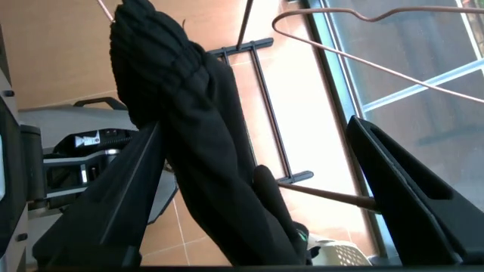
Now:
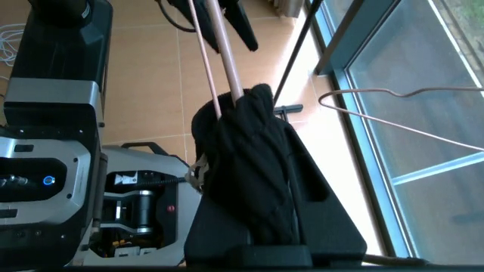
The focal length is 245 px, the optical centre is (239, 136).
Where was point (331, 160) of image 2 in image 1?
[305, 96]
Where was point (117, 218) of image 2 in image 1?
[84, 182]
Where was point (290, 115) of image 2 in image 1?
[259, 51]
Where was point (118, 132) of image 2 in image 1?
[68, 89]
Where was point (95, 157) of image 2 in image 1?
[8, 136]
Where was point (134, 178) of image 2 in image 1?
[97, 138]
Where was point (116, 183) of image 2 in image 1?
[77, 145]
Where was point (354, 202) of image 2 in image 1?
[327, 137]
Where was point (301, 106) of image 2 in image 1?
[271, 39]
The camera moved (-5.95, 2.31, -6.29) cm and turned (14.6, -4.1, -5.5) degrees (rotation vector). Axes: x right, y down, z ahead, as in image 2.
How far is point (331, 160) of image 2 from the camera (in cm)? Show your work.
Match in image 1: (305, 96)
Lens distortion: small
Without the rotation = (305, 96) rotated by (-14.6, 4.1, 5.5) degrees = (324, 166)
Disparity in x = 324 − 331 = -7 px, too small to triangulate
Estimated depth ≈ 129.2 cm
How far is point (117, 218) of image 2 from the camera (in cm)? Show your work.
Match in image 1: (84, 182)
Lens distortion: small
Without the rotation = (84, 182) rotated by (-14.6, 4.1, 5.5) degrees = (90, 232)
Disparity in x = 90 − 117 = -27 px
Pixels from centre = 90 − 239 = -149 px
Depth = (focal length × move right − pixels from centre × move ahead) / disparity = (245 × (-5.95) − (-149) × (-6.29)) / (-27) = (-1457.75 − 937.21) / (-27) = -2394.96 / (-27) = 88.7 cm
